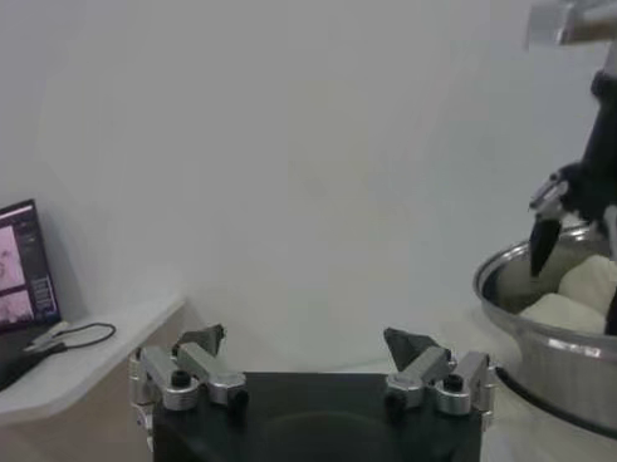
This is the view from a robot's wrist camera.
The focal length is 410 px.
Let me check the distance from the spot at pixel (372, 367) to the spot at pixel (358, 37). (Unit: centimeters) Roughly is fine.
56 cm.
Based on this photo, what's the distance between the spot at pixel (282, 291) and the spot at pixel (529, 150) (centimeters)? Roughly is fine.
47 cm.
how far away is the spot at pixel (372, 367) from the camera in this shot
(Unit: centimeters) Roughly is fine.
74 cm.
Judging by depth only, is the spot at pixel (529, 150) nearer to the viewer than the spot at pixel (282, 291)? (Y/N)
Y.
depth of the spot at pixel (358, 37)
(Unit: centimeters) Roughly is fine.
66 cm.
Give me the depth of the spot at pixel (273, 176). (Unit: centimeters) Roughly is fine.
72 cm.
